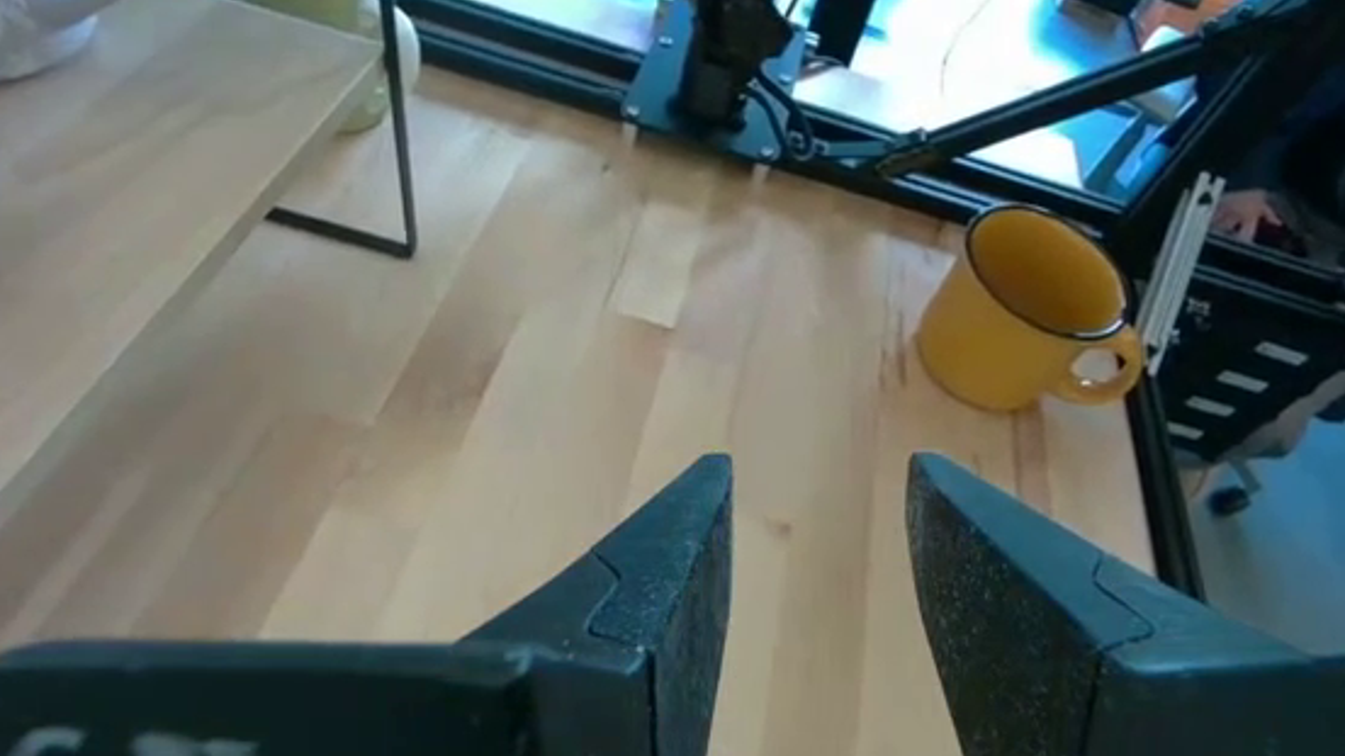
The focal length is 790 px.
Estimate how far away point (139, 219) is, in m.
0.294
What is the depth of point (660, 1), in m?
0.727
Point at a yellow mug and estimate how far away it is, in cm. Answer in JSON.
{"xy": [1015, 273], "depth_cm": 54.2}
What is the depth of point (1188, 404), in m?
0.759
